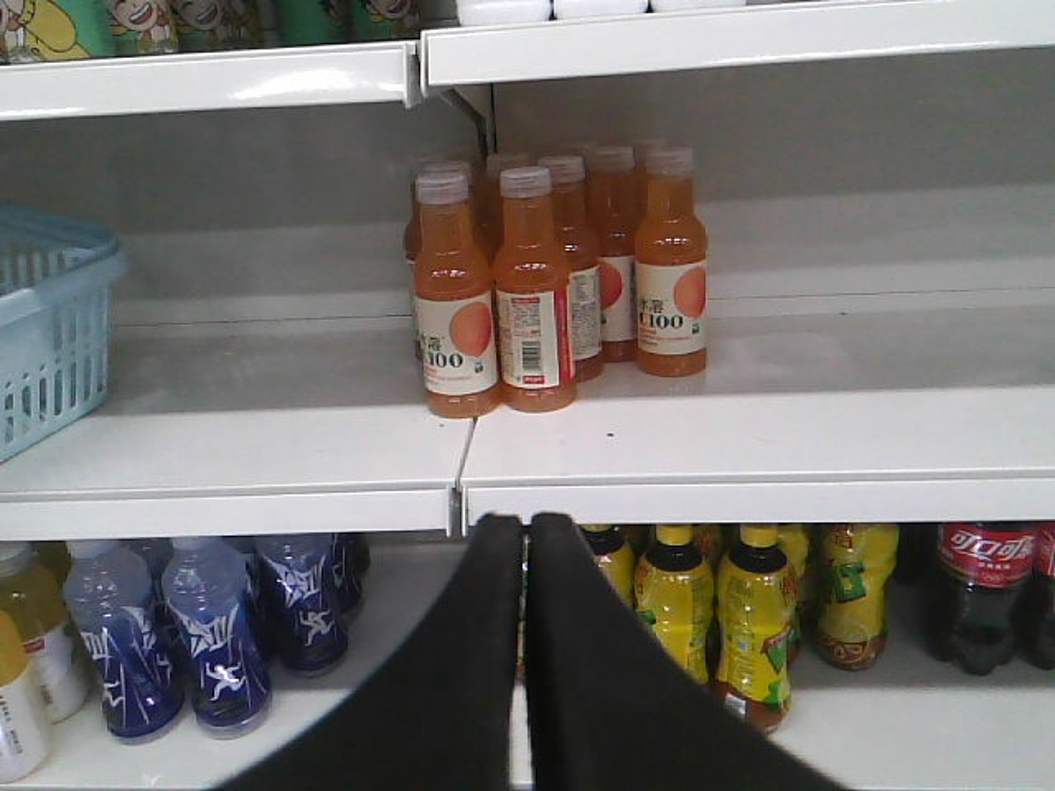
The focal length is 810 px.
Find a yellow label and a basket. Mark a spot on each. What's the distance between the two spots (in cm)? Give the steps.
Yellow label: pixel (755, 602), depth ≈ 66.8 cm
Basket: pixel (60, 262), depth ≈ 71.3 cm
Difference across the image ≈ 65.7 cm
Depth difference = 71.3 - 66.8 = 4.5 cm
Distance = √(difference across the image² + depth difference²) = √(65.7² + 4.5²) = 65.9 cm
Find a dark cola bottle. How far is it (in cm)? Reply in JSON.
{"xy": [983, 564], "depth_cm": 71.6}
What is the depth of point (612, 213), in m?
0.727
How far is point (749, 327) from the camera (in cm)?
82.8
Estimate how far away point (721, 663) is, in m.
0.715
